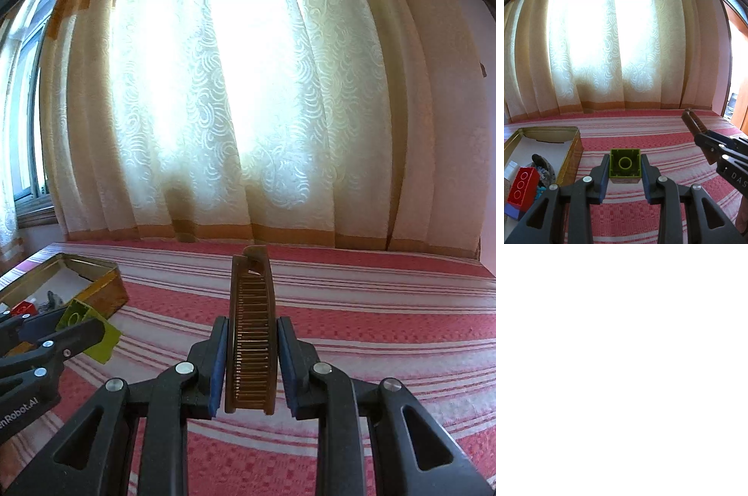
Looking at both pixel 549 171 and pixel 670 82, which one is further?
pixel 670 82

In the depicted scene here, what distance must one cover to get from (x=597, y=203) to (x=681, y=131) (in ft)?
1.043

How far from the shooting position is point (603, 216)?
0.113 m

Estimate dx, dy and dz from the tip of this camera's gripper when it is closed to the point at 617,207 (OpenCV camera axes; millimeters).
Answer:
(-10, 77, 0)

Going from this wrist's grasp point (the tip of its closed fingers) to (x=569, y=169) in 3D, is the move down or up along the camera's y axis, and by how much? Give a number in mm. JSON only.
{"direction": "down", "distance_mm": 29}

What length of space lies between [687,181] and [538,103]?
20.24 inches

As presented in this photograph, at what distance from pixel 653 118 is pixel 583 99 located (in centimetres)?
26.3

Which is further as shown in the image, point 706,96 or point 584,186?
point 706,96

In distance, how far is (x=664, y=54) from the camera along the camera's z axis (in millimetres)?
375

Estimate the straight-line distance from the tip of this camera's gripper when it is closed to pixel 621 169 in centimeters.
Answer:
2.5

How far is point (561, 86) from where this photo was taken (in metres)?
0.336

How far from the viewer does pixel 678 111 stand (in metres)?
0.461

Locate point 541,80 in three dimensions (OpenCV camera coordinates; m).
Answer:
(-0.296, -0.153, 0.303)

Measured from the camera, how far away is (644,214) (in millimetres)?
119

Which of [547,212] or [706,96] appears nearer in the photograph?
[547,212]

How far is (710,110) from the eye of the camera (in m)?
0.525

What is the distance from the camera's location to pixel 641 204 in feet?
0.434

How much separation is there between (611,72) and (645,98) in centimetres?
16.6

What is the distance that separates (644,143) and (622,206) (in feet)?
0.523

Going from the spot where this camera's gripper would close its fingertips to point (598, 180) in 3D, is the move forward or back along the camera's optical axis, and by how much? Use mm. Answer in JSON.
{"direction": "back", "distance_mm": 54}

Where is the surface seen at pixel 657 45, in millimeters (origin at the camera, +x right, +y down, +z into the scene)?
(109, -269, 327)

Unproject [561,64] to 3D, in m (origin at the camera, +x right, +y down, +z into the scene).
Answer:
(-0.207, -0.188, 0.293)

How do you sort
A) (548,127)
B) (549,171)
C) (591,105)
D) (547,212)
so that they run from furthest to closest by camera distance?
(591,105), (548,127), (549,171), (547,212)

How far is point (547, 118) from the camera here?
369 mm

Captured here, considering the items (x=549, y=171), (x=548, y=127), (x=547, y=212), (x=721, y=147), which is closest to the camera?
(x=547, y=212)

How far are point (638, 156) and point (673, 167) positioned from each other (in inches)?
5.14

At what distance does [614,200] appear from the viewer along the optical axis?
13.9cm
